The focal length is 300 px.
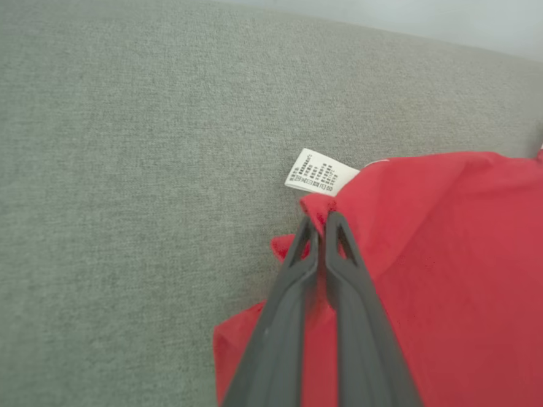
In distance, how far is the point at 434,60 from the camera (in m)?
0.264

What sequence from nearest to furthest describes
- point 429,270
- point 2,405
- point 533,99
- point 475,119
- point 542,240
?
point 2,405, point 429,270, point 542,240, point 475,119, point 533,99

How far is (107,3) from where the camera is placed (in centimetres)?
21.1

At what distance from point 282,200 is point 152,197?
0.198ft

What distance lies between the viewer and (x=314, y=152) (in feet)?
0.542

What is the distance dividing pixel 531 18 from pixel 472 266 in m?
0.562

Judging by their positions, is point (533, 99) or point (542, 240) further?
point (533, 99)

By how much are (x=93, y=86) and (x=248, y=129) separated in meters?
0.082

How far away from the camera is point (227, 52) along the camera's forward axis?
204 millimetres

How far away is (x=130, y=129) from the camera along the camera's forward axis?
0.159m

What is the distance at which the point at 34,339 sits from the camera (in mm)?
113

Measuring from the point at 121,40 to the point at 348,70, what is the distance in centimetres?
15.1

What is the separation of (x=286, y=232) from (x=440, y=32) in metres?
0.503

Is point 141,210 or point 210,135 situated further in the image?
point 210,135

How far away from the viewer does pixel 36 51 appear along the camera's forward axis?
17.5cm

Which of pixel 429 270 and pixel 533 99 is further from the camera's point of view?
pixel 533 99

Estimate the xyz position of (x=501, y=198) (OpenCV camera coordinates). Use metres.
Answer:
(0.162, -0.004, 0.186)

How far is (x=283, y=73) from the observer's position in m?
0.204

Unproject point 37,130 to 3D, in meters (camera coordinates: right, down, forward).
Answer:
(-0.107, -0.033, 0.150)

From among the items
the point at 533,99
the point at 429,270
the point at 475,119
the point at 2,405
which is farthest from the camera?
the point at 533,99

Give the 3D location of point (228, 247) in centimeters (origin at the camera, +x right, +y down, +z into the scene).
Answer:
(-1.9, 2.0, 13.8)

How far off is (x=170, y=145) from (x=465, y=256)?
0.176 metres

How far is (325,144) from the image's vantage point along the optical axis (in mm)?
178
